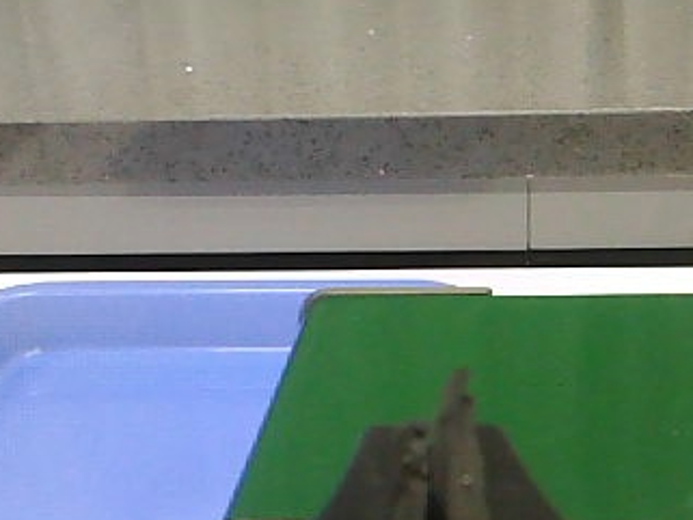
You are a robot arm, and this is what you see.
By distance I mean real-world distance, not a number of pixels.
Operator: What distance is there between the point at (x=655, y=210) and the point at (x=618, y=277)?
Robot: 45 mm
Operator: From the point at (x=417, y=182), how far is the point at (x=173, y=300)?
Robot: 159 mm
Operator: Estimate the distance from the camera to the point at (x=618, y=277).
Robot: 597 mm
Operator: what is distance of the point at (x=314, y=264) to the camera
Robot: 649 mm
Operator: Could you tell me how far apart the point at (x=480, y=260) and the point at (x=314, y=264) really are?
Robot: 101 mm
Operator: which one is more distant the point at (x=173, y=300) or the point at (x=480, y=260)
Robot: the point at (x=480, y=260)
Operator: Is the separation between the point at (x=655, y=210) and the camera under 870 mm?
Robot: yes
